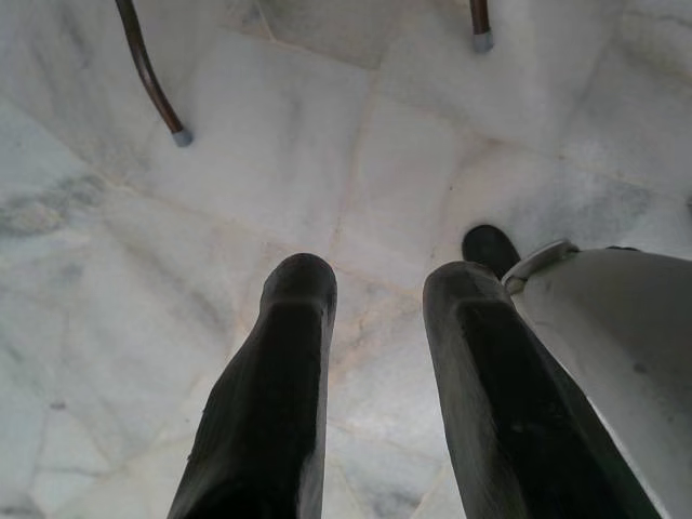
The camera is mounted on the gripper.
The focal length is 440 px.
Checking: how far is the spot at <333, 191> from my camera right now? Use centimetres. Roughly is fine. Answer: The depth of the spot at <333, 191> is 64 centimetres.
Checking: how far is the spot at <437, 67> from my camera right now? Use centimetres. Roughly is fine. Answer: The depth of the spot at <437, 67> is 60 centimetres.
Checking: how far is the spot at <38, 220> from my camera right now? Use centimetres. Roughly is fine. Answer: The depth of the spot at <38, 220> is 75 centimetres.
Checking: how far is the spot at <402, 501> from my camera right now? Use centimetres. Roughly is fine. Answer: The depth of the spot at <402, 501> is 66 centimetres.
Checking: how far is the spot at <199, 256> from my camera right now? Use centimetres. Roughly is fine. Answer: The depth of the spot at <199, 256> is 69 centimetres.
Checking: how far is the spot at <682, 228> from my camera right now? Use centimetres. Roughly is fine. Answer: The depth of the spot at <682, 228> is 56 centimetres.
